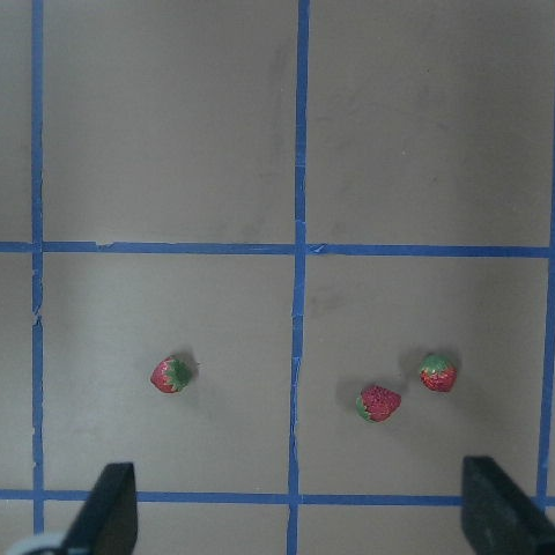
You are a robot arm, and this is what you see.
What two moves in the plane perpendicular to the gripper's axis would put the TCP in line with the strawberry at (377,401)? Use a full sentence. It's 9.4 centimeters to the right and 8.4 centimeters down in the gripper's frame.
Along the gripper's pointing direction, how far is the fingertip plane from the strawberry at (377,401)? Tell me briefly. 31.0 centimeters along the approach axis.
